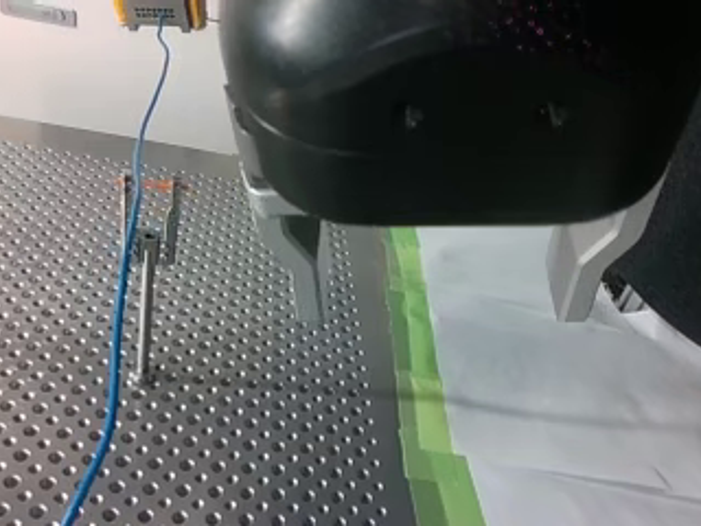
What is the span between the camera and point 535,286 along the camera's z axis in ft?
2.48

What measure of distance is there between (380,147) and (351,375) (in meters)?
0.48

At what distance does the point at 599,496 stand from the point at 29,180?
608 millimetres

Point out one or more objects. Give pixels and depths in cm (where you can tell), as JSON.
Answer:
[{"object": "cable", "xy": [117, 329]}, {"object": "clip", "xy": [145, 307], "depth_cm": 46.5}]

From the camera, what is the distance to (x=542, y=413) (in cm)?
57.3

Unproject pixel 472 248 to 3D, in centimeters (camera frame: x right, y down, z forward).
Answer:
(14.4, -1.7, 78.4)

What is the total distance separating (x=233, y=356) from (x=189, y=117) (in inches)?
33.04

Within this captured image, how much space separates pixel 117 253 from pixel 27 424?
0.688ft

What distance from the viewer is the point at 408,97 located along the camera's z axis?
0.260ft

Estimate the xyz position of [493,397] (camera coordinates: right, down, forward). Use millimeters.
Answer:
(126, 118, 573)

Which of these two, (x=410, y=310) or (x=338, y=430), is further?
(x=410, y=310)

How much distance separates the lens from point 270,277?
0.64 m

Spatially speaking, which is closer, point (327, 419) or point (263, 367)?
point (327, 419)

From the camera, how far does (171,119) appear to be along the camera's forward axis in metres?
1.28

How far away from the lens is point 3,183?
0.68 m

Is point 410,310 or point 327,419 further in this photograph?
point 410,310

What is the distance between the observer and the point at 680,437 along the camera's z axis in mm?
588

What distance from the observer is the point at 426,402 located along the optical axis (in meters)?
0.54
